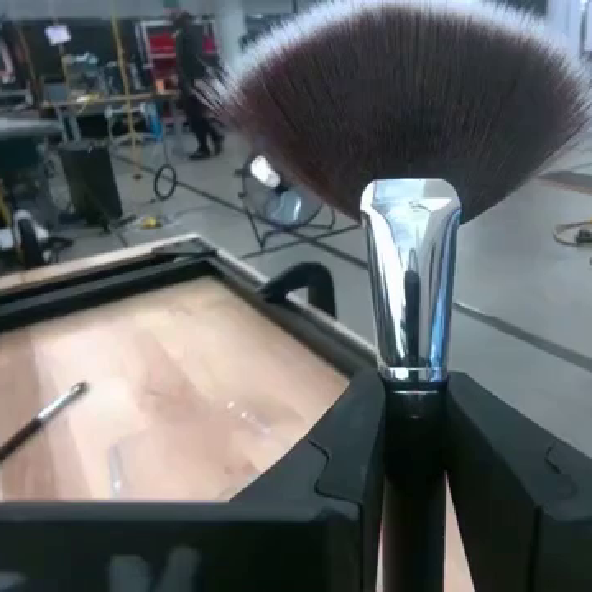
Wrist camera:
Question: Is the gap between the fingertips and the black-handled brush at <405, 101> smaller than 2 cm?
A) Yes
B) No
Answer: B

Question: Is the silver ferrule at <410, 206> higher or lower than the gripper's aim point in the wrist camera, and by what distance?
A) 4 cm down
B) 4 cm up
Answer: B

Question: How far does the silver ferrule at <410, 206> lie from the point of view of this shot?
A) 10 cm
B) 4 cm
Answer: A

